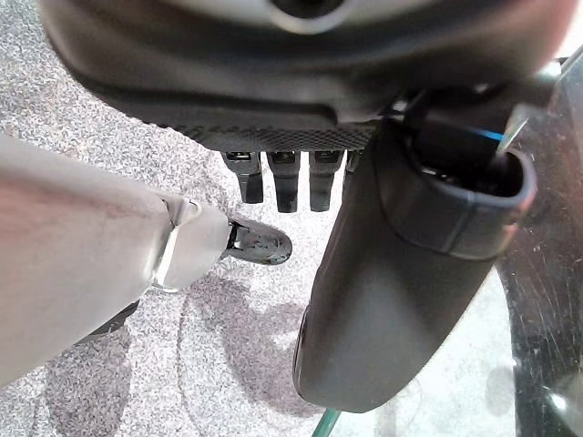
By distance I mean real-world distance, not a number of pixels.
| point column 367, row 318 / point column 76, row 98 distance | 59.4 centimetres. |
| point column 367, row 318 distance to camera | 6.7 centimetres. |
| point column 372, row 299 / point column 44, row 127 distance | 59.2 centimetres. |
